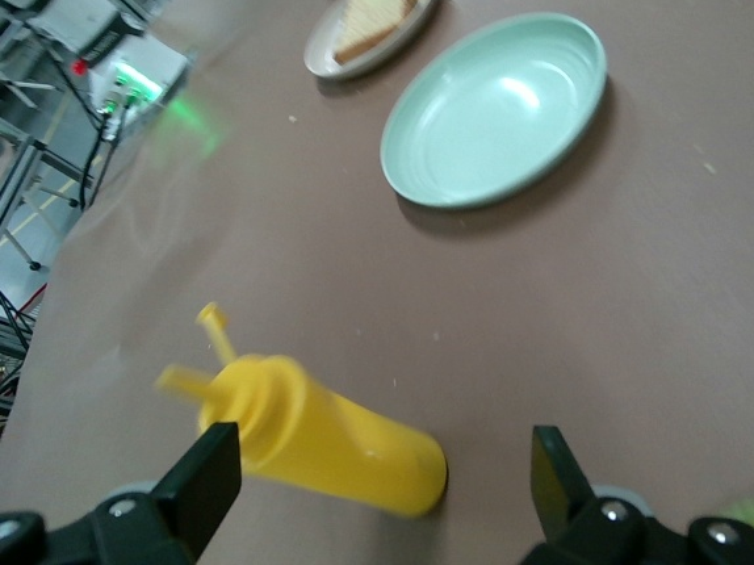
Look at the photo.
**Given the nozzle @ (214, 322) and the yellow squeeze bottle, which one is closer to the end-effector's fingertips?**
yellow squeeze bottle

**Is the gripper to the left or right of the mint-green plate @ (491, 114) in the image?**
left

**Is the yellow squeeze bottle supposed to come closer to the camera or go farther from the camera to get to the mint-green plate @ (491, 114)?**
farther

